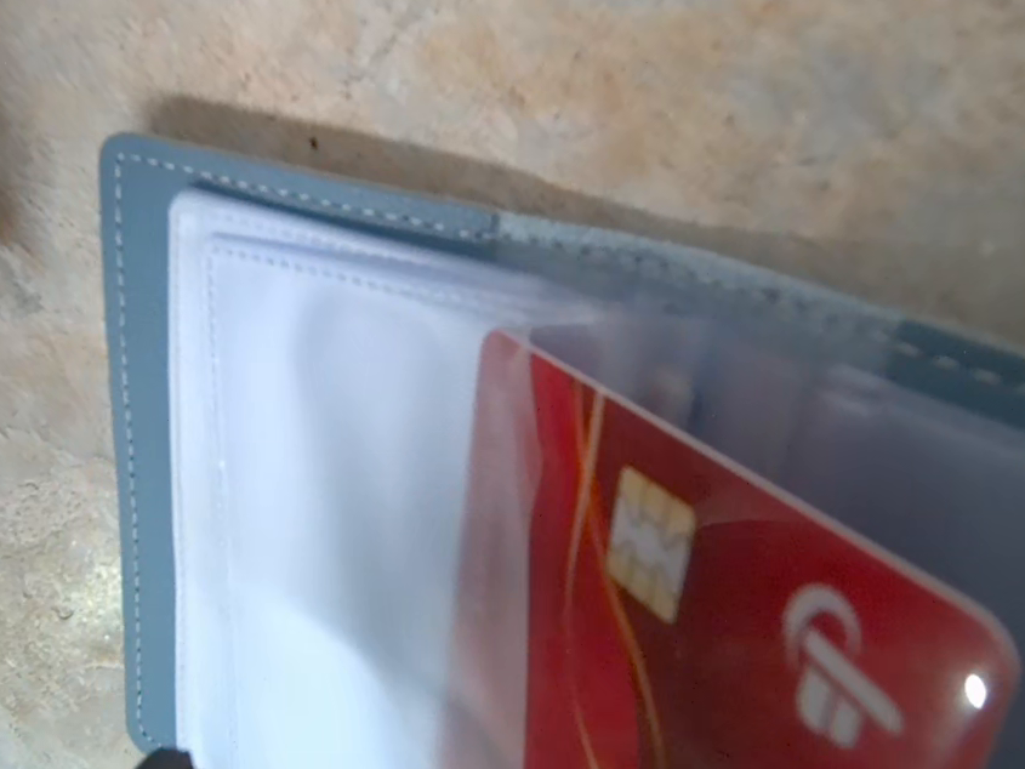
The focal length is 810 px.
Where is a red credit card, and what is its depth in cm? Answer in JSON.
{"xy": [766, 687], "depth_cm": 6.6}
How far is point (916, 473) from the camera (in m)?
0.081
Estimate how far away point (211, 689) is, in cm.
13.2
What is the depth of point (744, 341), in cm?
8.5
